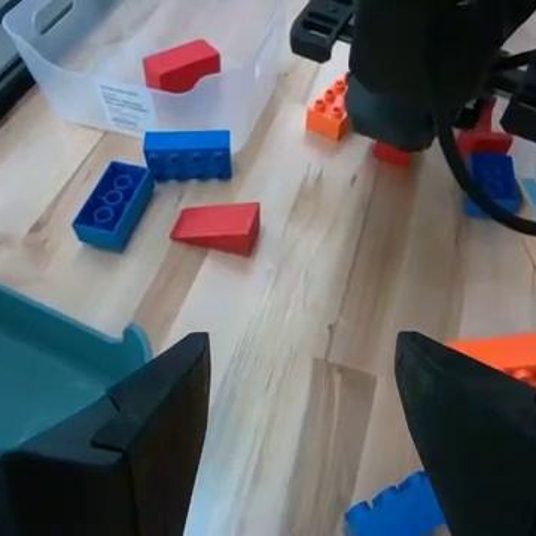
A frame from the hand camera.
How far should I advance the hand so its fingertips are level with the blue block at column 112, row 210?
Options: 0.232 m | 0.461 m | 0.116 m
0.232 m
What is the fingertip distance to the red block at column 179, row 66?
Options: 0.197 m | 0.354 m
0.354 m
What direction, left or right, puts the gripper in line with the blue block at column 112, row 210?
Options: right | left
left
